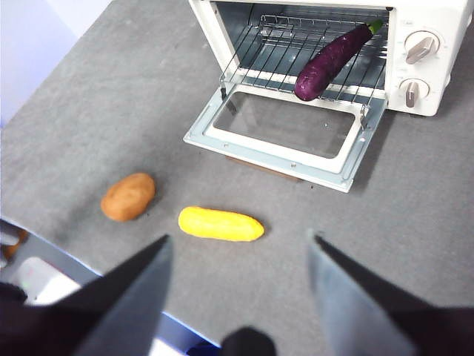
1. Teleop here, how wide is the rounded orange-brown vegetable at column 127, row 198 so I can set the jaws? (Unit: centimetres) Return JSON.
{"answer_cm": 6.5}
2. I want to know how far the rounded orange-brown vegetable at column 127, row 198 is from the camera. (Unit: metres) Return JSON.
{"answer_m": 0.539}
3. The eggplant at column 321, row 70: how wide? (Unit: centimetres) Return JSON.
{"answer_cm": 3.9}
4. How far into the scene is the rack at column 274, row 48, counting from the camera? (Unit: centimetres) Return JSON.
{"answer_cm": 62.3}
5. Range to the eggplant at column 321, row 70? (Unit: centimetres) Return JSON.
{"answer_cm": 45.3}
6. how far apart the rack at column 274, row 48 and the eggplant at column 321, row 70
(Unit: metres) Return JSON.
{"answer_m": 0.201}
